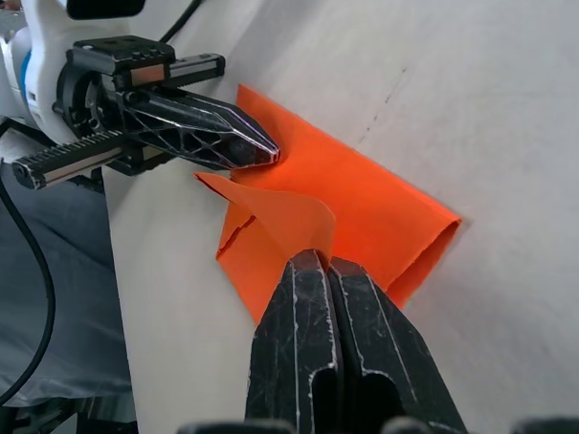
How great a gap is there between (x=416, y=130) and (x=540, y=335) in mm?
70

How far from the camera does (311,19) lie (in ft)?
0.59

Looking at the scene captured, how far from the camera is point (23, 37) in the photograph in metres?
0.17

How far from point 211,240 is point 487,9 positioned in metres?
0.15

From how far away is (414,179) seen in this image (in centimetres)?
11.9

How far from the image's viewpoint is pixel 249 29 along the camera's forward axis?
0.708ft

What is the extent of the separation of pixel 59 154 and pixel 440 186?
152 millimetres

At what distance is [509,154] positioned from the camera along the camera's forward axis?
10.2 cm

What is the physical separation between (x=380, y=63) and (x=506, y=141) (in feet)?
0.20

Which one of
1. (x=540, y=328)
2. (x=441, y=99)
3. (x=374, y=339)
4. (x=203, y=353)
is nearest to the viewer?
(x=374, y=339)

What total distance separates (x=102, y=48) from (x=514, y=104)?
0.533 feet

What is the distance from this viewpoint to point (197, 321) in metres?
0.18

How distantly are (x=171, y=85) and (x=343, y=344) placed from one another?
0.16m

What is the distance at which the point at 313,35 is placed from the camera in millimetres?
174

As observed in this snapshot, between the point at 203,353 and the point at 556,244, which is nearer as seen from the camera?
the point at 556,244

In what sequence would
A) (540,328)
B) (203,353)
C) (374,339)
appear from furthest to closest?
(203,353), (540,328), (374,339)

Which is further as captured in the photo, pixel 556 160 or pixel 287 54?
pixel 287 54

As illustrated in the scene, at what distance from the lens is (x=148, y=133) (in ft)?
0.55

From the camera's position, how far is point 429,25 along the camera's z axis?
13.2 cm

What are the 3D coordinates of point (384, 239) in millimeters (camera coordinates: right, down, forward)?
(28, 7, 112)

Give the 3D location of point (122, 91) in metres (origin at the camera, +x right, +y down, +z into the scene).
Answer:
(-0.072, -0.054, 0.162)

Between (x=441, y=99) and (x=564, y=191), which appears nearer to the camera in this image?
(x=564, y=191)

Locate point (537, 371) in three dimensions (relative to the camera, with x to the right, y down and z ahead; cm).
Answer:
(5.7, 3.6, 8.5)
